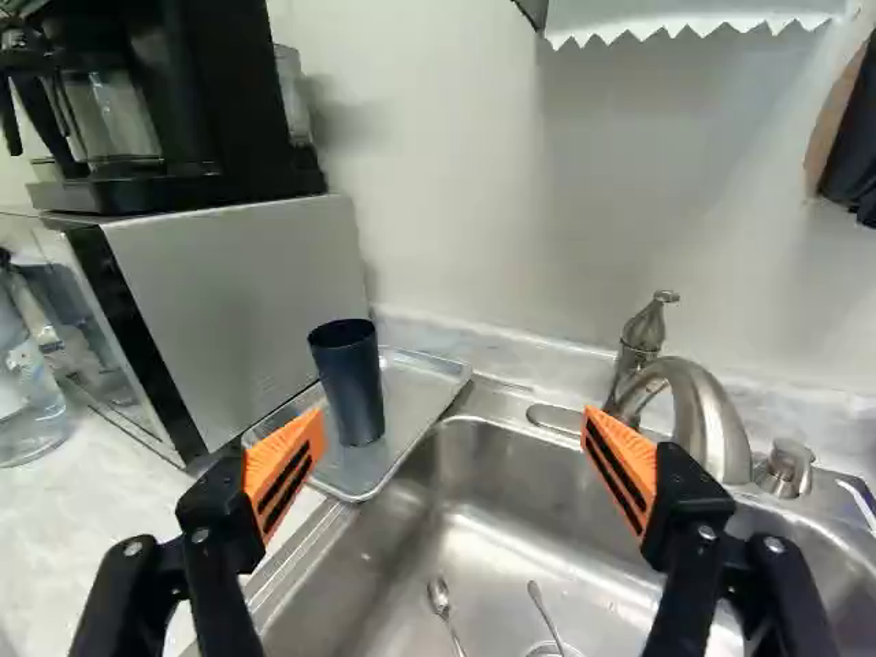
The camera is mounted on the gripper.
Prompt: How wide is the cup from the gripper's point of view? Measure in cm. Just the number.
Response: 7.2

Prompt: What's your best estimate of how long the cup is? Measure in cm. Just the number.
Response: 18.4

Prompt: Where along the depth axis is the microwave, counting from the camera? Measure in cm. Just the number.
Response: 41.3

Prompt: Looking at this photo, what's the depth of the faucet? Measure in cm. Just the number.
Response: 24.2

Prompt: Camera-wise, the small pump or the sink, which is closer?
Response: small pump

